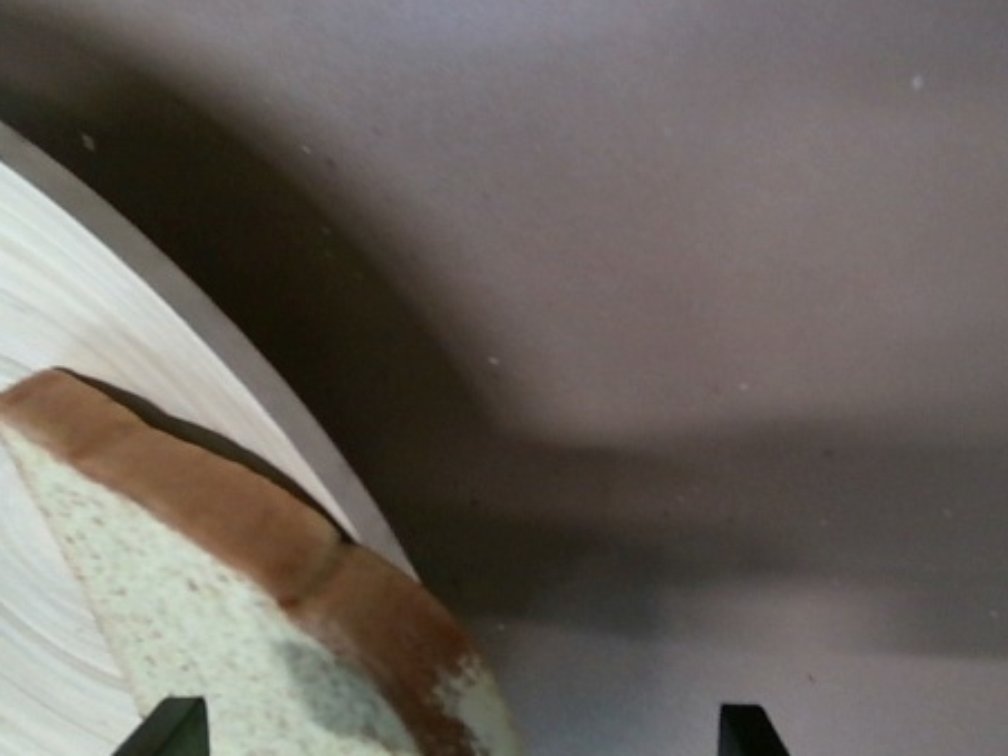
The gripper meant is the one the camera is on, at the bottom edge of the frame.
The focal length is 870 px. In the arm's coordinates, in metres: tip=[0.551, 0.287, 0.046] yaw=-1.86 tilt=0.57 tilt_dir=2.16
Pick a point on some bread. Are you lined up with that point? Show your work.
Bread: at (360, 721)
Where the gripper would land: (470, 721)
Error right in the picture ≈ -0.015 m
Error up in the picture ≈ 0.010 m
Picture right, in the arm's axes = (cos(yaw), sin(yaw)) = (cos(-1.86), sin(-1.86)) = (-0.285, -0.958)
Picture up, in the arm's axes = (-sin(yaw), cos(yaw)) = (0.958, -0.285)
Move = error right · picture right + error up · picture up = -0.015 · (-0.285, -0.958) + 0.010 · (0.958, -0.285) = (0.014, 0.012) m
Target = tip + move = (0.551, 0.287) + (0.014, 0.012) = (0.565, 0.299) m
Distance to move = √(0.014² + 0.012²) = 0.018 m
Lined up (within 0.02 m)? 0.018 < 0.02, so yes
